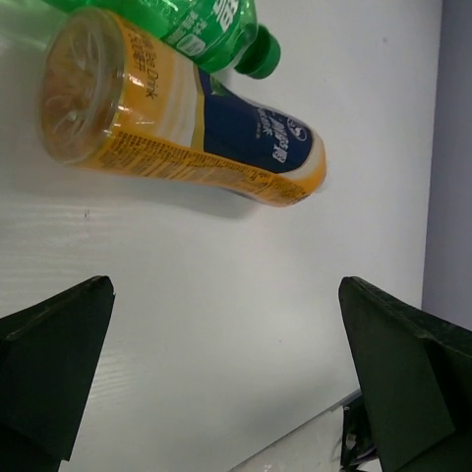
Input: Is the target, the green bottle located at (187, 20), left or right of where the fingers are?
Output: left
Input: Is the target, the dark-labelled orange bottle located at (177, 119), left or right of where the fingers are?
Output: left
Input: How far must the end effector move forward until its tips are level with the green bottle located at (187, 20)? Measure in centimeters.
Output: Roughly 11.1 cm ahead of the tips.
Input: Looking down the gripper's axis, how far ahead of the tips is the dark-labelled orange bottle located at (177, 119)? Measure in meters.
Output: 0.060 m along the approach axis.
